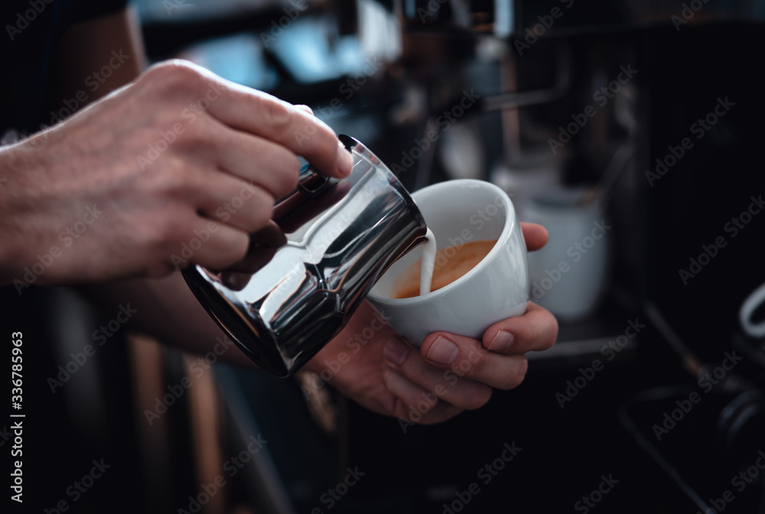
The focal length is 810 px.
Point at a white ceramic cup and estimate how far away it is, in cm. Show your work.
Location: (476, 284)
Edges: (419, 344), (499, 188)
Size in pixels = √((499 − 419)² + (344 − 188)²) = 175 px
Physical size ≈ 9.0 cm
Distance from the camera = focal length × physical size / size in pixels = 810 × 9.0 / 175 = 41.7 cm
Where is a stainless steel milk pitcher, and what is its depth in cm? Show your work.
Location: (311, 261)
Edges: (233, 339), (396, 179)
Size in pixels = √((396 − 233)² + (339 − 179)²) = 228 px
Physical size ≈ 10.4 cm
Distance from the camera = focal length × physical size / size in pixels = 810 × 10.4 / 228 = 36.9 cm
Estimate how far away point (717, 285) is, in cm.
49.5
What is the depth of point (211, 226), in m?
0.34
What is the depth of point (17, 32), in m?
0.56
